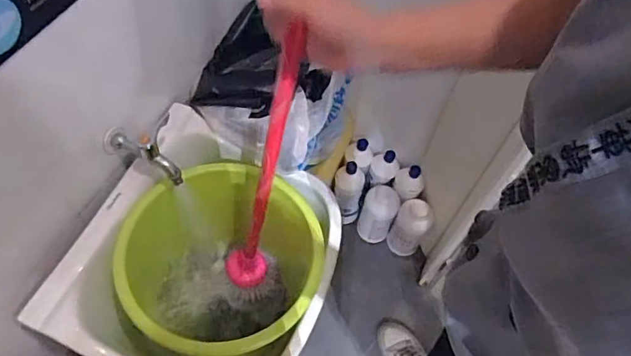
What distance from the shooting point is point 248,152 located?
2.927 feet

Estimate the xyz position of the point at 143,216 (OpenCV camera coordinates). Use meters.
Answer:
(-0.277, 0.062, 0.801)

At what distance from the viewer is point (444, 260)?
47.83 inches

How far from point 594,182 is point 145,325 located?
0.605 metres

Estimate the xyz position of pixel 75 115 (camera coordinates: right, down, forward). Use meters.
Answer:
(-0.352, -0.092, 0.725)

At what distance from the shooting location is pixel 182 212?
86.4cm

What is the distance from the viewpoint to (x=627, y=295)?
0.224m

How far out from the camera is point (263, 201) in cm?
74.6

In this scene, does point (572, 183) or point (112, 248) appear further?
point (112, 248)

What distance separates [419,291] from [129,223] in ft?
2.734

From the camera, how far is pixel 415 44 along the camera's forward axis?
455mm

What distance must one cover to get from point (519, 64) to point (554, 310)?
25.7 centimetres

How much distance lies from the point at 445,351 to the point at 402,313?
29.4 cm

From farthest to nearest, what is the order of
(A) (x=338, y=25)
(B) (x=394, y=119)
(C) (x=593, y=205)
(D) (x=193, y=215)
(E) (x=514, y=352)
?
(B) (x=394, y=119) > (D) (x=193, y=215) > (A) (x=338, y=25) > (E) (x=514, y=352) > (C) (x=593, y=205)

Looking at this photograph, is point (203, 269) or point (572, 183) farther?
point (203, 269)

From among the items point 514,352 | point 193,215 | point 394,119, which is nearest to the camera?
point 514,352

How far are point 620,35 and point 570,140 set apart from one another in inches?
2.26

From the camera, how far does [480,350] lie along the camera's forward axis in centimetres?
43.0

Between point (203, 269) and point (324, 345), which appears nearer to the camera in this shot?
point (203, 269)

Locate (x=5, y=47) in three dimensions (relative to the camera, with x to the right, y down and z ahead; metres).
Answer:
(-0.330, -0.139, 0.523)

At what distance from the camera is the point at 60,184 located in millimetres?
744

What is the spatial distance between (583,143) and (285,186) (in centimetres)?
60.7

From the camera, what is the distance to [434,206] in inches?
48.72
